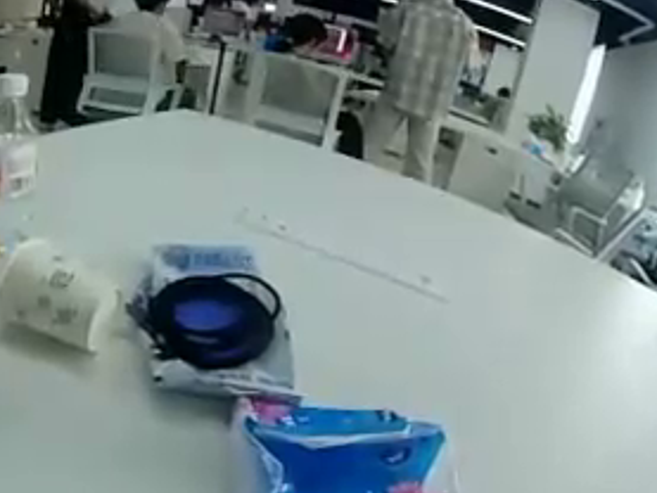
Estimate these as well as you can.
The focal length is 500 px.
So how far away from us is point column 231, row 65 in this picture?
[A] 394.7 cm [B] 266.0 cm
A
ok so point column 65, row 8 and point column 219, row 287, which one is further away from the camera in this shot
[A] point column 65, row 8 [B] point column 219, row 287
A
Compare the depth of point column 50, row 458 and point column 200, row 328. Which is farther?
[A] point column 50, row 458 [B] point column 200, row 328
B
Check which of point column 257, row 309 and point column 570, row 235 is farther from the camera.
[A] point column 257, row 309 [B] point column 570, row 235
B
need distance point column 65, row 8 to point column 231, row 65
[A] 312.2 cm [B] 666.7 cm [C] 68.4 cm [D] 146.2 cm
D
